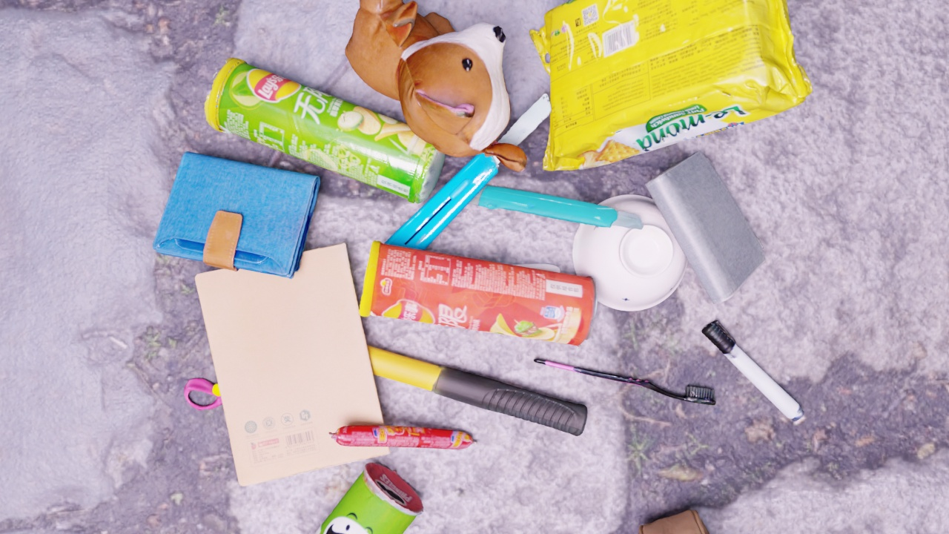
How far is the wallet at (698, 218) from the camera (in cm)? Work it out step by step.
Edge pixels: (674, 166), (741, 285)
Real span ≈ 13.2 cm
Span in the image = sqrt((741 - 674)^2 + (285 - 166)^2) = 137 px
Focal length ≈ 680 px
Distance = focal length * real span / span in the image = 680 * 13.2 / 137 = 65.5 cm
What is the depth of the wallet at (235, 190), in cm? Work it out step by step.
Edge pixels: (167, 201), (307, 229)
Real span ≈ 13.4 cm
Span in the image = sqrt((307 - 167)^2 + (229 - 201)^2) = 143 px
Distance = focal length * real span / span in the image = 680 * 13.4 / 143 = 63.7 cm
